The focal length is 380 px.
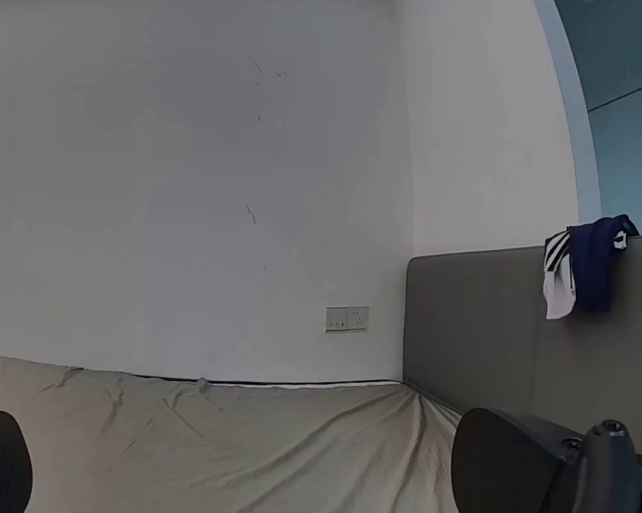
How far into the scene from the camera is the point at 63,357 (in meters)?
1.19

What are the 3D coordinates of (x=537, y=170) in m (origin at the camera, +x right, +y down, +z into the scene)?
(0.596, -0.218, 0.911)

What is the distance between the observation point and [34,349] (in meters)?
1.15

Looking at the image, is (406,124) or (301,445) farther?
(406,124)

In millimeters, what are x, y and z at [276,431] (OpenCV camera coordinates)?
(-103, 479, 956)

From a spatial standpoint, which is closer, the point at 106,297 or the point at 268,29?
the point at 106,297

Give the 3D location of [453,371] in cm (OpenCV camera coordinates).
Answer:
(43.8, 36.8, 115.0)

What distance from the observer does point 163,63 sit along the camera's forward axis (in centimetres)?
131.9

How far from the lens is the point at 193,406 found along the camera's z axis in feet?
3.46

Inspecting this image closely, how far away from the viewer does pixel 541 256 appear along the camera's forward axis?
0.82 metres

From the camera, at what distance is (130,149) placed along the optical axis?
128.0 cm

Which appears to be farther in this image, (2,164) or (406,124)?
(406,124)

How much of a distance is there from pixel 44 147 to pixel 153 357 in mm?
969

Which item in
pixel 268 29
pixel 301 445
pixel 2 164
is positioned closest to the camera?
pixel 301 445

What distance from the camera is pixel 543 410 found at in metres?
0.76

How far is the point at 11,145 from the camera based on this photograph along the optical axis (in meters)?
1.13

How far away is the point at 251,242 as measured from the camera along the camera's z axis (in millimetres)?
1401

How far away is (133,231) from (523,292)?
129.2 cm

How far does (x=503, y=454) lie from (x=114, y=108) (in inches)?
62.85

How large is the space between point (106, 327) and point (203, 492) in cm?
88.2

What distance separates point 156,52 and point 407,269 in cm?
138.5

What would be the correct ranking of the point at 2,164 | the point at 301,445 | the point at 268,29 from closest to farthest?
the point at 301,445 → the point at 2,164 → the point at 268,29

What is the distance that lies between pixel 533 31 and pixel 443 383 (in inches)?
43.44
